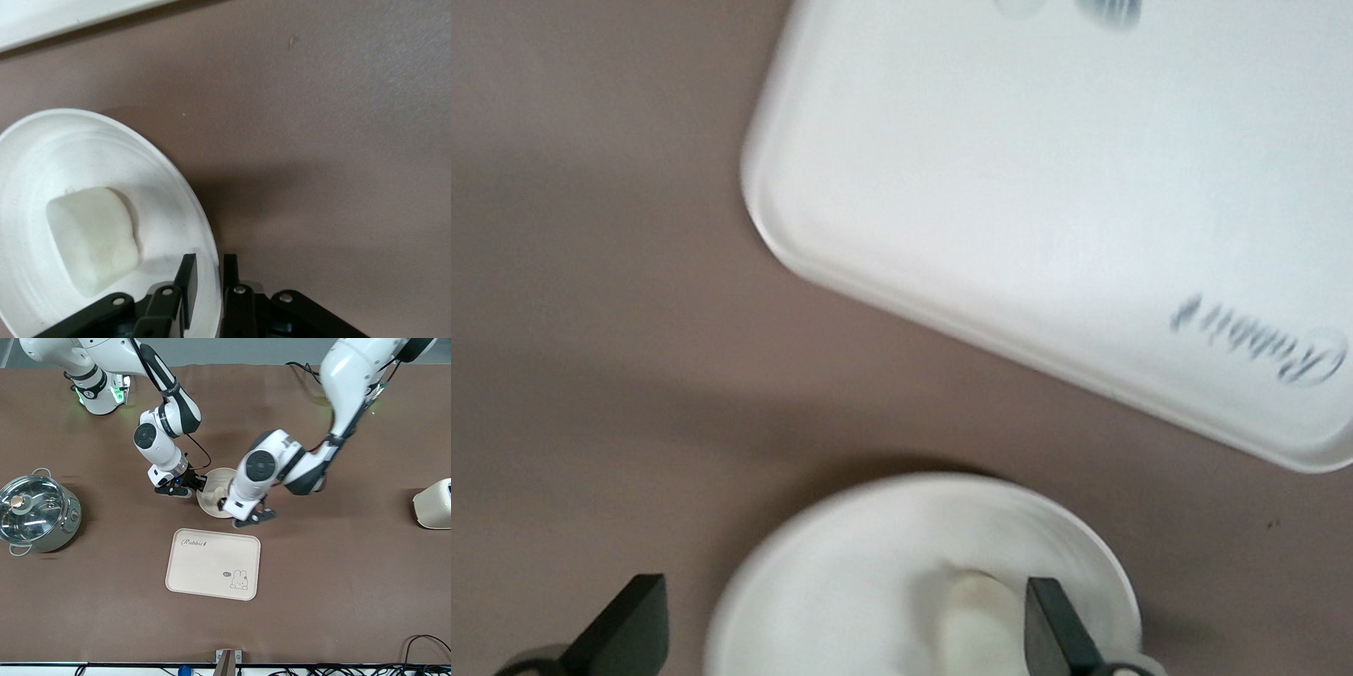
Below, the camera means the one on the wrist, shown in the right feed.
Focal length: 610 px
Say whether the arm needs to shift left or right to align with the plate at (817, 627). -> left
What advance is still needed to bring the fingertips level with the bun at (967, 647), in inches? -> 5.2 in
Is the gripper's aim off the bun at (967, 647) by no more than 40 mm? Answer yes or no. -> no
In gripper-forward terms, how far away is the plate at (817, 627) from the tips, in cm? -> 12.2 cm
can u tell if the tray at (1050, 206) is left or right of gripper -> right
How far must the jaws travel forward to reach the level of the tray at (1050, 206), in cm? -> 9.3 cm
